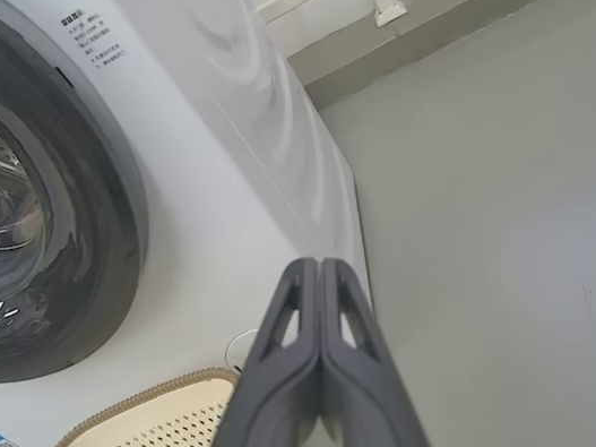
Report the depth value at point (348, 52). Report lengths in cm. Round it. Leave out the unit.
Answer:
120
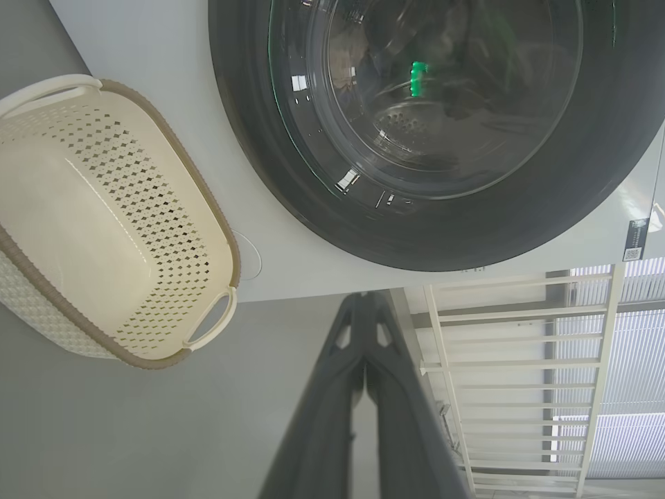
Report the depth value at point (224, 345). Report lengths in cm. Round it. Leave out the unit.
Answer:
65
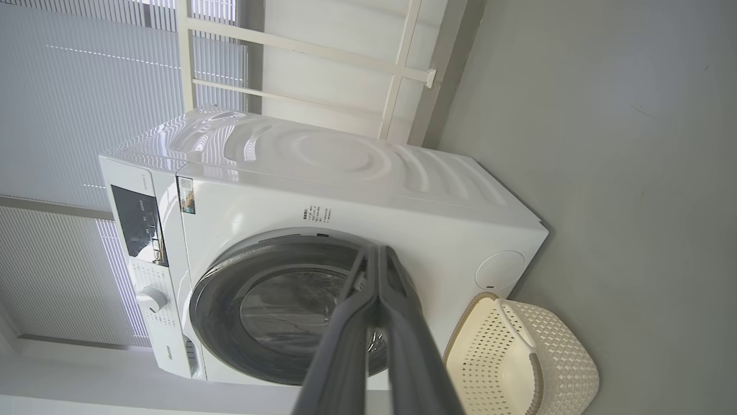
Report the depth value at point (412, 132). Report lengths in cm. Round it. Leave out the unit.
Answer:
129
